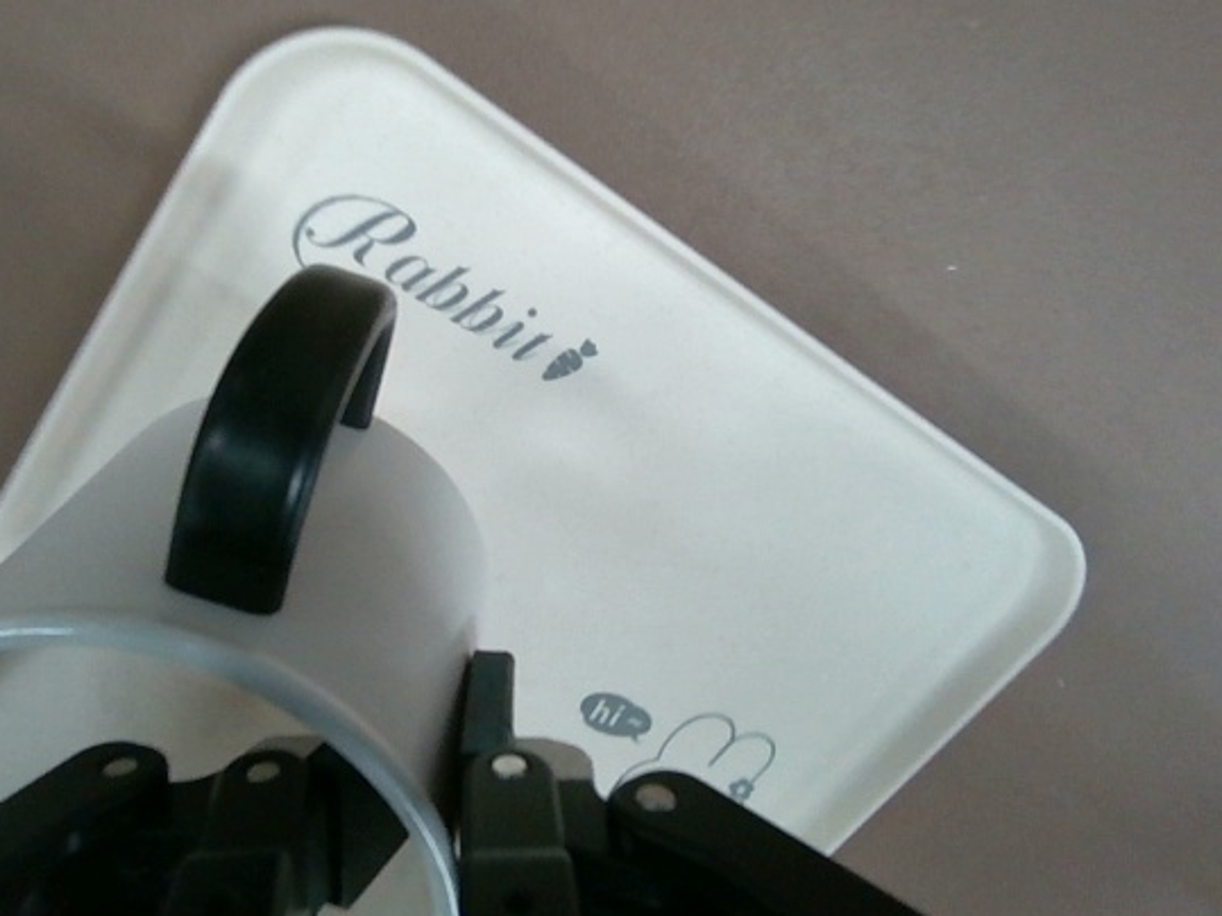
### Left or right: which way does the tray at (762, 586) travel to reach the black loop handle at (304, 370) in this shot?
Left

### Does the width of the black loop handle at (304, 370) exceed 0.04 meters? (yes/no)
No

### Hey, in this wrist-cam shot, is the tray at (762, 586) down or up from the black loop handle at (304, 370)?
Down

